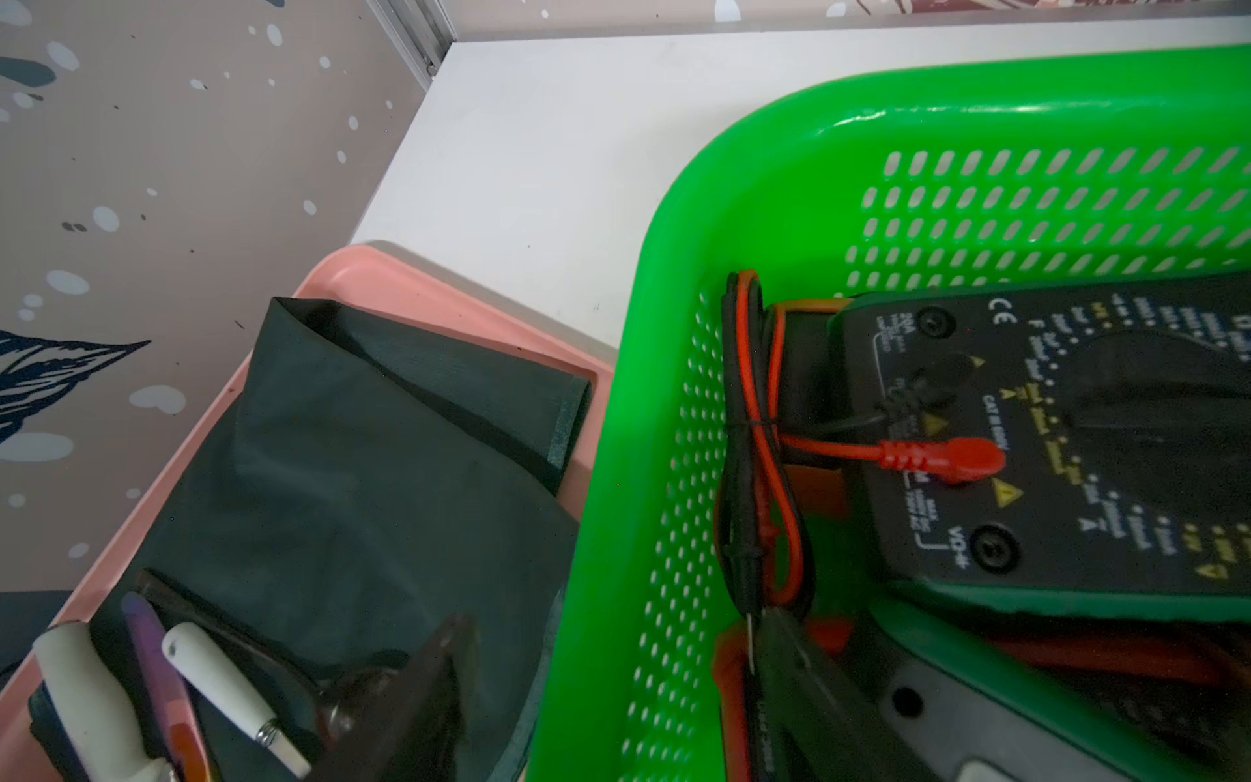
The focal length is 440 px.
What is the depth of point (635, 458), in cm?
11.2
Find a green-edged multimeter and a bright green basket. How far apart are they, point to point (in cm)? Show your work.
Green-edged multimeter: at (1105, 389), depth ≈ 10.6 cm
Bright green basket: at (1040, 169), depth ≈ 13.3 cm
Offset in the image plane ≈ 6.3 cm
Depth offset = 13.3 − 10.6 = 2.7 cm
Distance = √(offset in the image plane² + depth offset²) = √(6.3² + 2.7²) = 6.9 cm
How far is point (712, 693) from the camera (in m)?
0.142
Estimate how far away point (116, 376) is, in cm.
26.6
